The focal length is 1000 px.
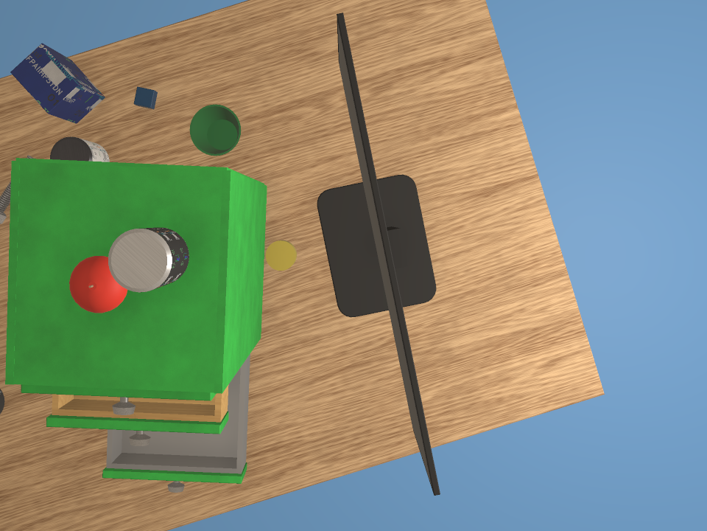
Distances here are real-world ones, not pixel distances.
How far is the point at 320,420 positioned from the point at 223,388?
554mm

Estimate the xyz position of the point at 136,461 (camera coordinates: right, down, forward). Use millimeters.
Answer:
(-355, 320, 1633)

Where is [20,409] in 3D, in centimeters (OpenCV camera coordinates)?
(-56.5, 24.5, 169.3)

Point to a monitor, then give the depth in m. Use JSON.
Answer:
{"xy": [361, 251], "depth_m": 1.676}

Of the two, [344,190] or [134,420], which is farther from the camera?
[344,190]

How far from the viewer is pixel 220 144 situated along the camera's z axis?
1671 millimetres

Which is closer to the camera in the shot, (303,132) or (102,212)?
(102,212)

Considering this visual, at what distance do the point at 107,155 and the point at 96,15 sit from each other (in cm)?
94.1

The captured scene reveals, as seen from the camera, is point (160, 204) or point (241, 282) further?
point (241, 282)

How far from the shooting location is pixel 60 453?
5.569 ft

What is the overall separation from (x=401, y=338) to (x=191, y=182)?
1.040ft

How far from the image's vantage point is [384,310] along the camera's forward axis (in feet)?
5.514

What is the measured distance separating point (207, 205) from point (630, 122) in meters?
1.620

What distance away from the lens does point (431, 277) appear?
66.09 inches

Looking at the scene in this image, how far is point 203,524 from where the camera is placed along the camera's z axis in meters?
2.528

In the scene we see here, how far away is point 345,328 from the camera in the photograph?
1692 mm

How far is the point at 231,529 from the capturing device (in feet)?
8.297

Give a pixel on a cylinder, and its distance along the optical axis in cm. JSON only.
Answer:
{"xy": [280, 255], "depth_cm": 164.7}

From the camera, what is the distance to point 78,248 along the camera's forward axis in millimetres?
1147
